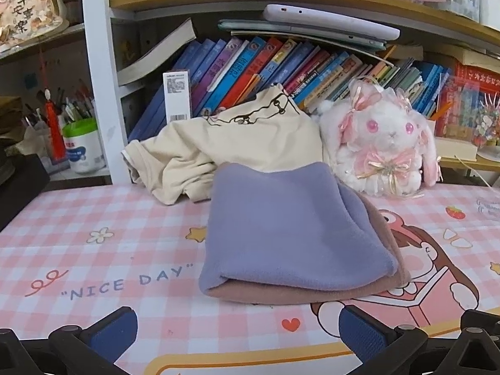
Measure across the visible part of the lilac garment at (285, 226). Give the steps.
True span ≈ 17.0 cm
Edges: (207, 228), (370, 225)
Span in pixels = √((370 - 207)² + (228 - 225)²) = 163 px
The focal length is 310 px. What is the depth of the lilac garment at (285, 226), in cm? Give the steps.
Distance from the camera = focal length · true span / span in pixels = 310 · 17.0 / 163 = 32.3 cm
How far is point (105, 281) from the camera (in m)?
0.325
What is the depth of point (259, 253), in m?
0.277
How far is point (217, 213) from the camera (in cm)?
33.1
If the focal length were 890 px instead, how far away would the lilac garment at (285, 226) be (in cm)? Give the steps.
Distance from the camera = focal length · true span / span in pixels = 890 · 17.0 / 163 = 92.8 cm
